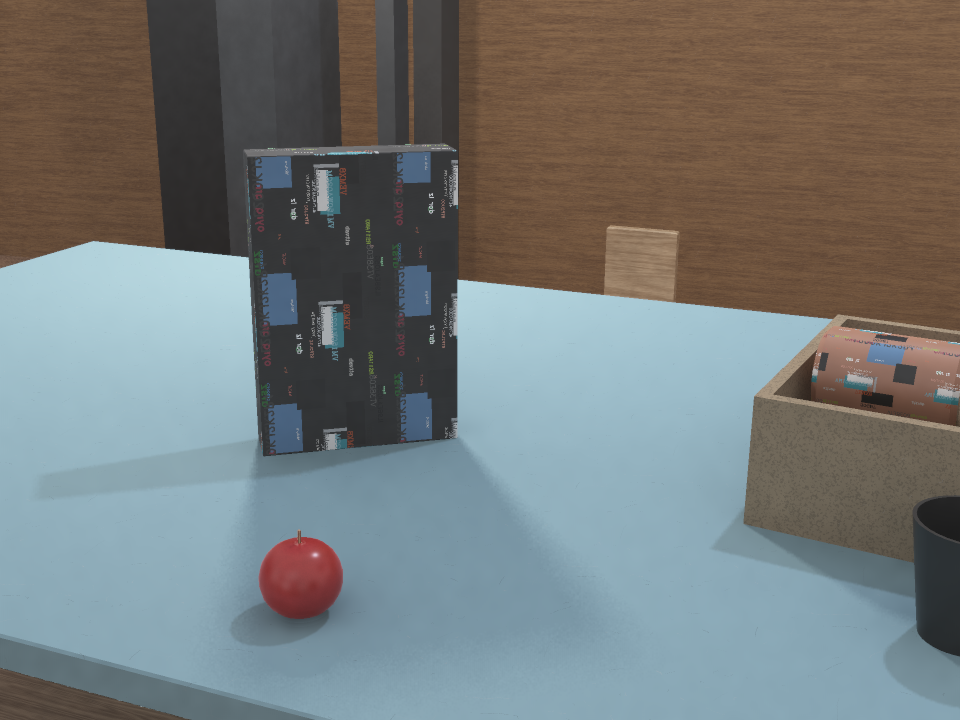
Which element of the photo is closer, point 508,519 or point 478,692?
point 478,692

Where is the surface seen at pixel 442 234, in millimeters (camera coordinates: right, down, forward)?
(-37, -124, 1160)

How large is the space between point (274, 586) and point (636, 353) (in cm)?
76.6

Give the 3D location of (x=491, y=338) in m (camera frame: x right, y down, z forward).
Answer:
(0.015, -0.029, 1.574)

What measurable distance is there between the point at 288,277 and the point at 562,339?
0.53 metres

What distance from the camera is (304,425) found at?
1.18m

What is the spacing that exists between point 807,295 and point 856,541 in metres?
3.06

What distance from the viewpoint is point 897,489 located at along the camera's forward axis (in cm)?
96.5

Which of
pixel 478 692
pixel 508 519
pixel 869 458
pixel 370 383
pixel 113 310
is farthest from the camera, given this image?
pixel 113 310

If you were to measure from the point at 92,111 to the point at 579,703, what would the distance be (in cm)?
419.9

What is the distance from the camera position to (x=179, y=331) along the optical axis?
1.59 m

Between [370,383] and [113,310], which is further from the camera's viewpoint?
[113,310]

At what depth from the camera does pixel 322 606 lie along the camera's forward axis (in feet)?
2.84

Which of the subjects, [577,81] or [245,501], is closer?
[245,501]

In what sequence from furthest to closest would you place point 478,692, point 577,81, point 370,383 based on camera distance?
point 577,81, point 370,383, point 478,692

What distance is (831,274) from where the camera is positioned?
12.752 feet

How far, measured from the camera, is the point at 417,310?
1177 mm

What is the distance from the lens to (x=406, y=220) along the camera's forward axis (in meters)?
1.15

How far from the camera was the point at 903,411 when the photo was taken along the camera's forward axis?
1039 millimetres

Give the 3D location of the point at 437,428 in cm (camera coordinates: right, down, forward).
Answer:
(-4.4, 7.1, 122.2)

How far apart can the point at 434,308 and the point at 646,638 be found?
44.3 cm

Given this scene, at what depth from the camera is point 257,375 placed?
1.17 m

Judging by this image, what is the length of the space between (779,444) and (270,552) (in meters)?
0.44
